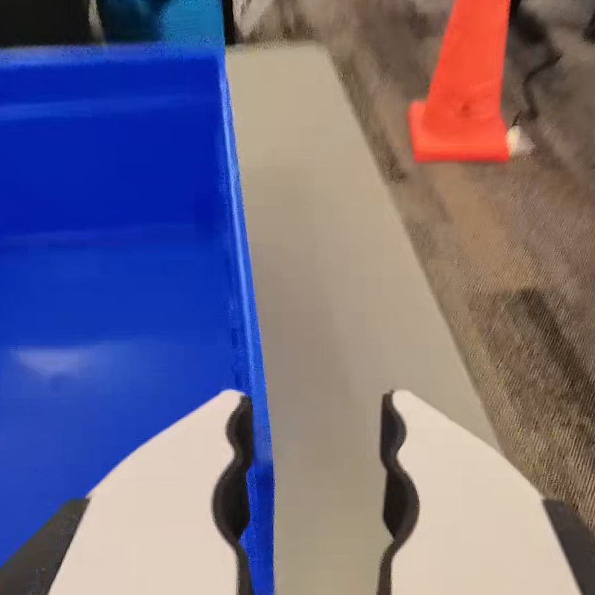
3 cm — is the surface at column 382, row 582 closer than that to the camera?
No.
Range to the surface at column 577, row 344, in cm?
Estimated at 126.5 cm.
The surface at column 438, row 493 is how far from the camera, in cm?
The camera is 8.8 cm from the surface at column 438, row 493.
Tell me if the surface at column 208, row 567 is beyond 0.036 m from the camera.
Yes.
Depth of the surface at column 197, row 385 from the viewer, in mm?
Around 299 mm.
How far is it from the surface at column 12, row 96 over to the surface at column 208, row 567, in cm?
I get 34.2 cm.
